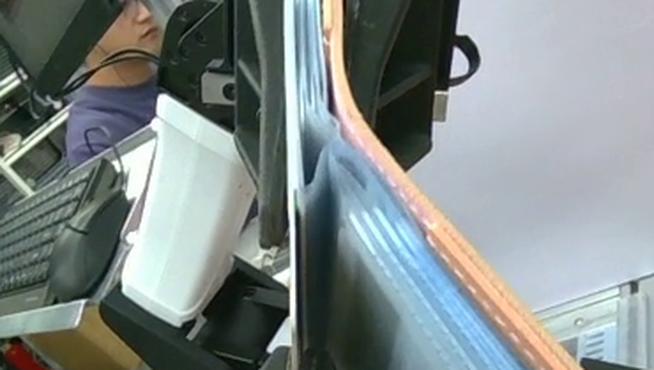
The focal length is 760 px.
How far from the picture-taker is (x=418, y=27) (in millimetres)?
223

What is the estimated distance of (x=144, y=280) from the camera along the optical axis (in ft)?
1.54

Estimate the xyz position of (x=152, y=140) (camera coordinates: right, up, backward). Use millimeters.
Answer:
(-146, 36, -650)

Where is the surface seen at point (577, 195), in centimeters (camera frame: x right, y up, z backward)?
(23.2, -1.1, -70.6)

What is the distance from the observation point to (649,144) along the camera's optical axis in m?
0.66

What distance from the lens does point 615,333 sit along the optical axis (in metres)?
0.69

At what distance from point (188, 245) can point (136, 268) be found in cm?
5.0

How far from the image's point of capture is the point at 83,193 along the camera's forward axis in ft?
2.18

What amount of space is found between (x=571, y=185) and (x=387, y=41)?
0.55 meters

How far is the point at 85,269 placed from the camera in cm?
56.6

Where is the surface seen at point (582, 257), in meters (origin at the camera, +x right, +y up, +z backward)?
(0.250, -0.072, -0.737)

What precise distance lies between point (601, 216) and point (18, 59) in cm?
61.6

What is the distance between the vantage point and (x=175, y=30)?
34.5 centimetres

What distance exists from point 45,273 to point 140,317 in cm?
20.2

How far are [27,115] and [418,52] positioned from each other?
14.799 feet

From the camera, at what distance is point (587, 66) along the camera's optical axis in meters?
0.64

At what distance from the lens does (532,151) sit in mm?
698
